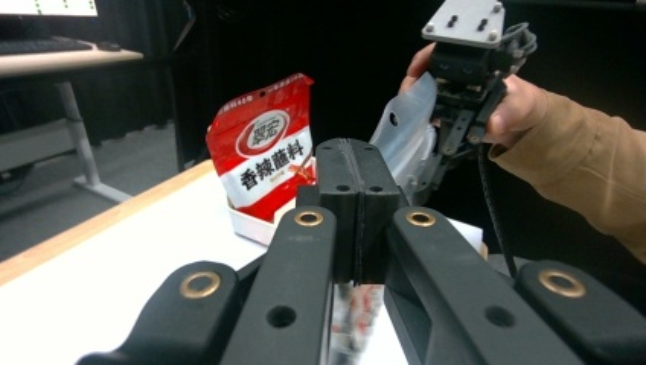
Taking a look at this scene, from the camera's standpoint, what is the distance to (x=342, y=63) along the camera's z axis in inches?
37.84

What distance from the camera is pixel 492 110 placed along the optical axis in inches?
10.45

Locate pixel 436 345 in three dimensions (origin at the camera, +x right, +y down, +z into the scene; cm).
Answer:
(2.0, 2.9, 5.9)

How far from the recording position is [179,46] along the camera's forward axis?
1.371 metres

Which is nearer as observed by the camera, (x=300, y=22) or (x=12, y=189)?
(x=300, y=22)

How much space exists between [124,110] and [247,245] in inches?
95.33

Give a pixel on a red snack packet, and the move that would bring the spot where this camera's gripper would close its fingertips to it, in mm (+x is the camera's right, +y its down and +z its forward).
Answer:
(267, 149), offset (-82, -41, 351)

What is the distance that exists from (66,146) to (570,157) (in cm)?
202.1

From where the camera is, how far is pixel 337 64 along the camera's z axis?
0.972 metres

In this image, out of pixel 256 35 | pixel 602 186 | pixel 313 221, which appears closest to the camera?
pixel 313 221

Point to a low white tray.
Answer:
(255, 224)

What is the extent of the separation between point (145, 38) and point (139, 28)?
0.075 meters

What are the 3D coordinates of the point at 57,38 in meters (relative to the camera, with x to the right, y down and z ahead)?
(-1.147, -0.623, 1.415)

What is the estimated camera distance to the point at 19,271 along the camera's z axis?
0.409m

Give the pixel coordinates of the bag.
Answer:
[399, 140]

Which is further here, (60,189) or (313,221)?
(60,189)

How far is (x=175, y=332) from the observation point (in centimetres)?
4.9

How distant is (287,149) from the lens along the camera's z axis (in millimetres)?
482

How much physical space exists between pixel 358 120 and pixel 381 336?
27.93 inches

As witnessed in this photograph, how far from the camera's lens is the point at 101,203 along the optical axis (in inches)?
66.49
